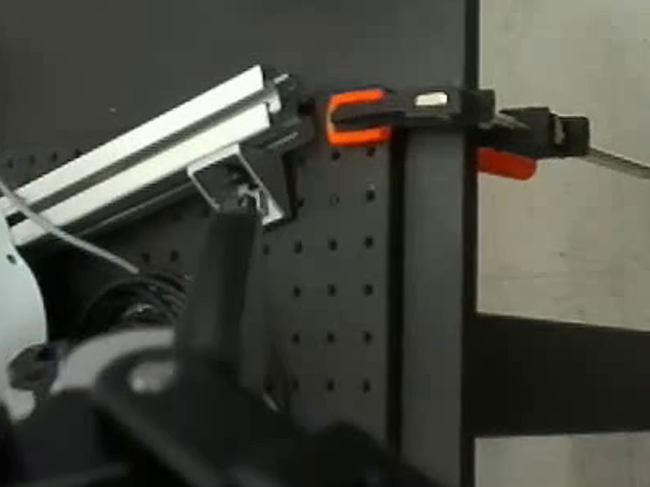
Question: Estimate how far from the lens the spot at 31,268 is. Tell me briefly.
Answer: The depth is 80.1 centimetres.

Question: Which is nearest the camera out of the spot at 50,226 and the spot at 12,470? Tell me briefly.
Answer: The spot at 12,470 sits closer.

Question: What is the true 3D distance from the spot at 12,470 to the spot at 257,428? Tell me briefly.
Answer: ~2.2 centimetres

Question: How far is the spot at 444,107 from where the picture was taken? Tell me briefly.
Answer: 62.2 centimetres or so.

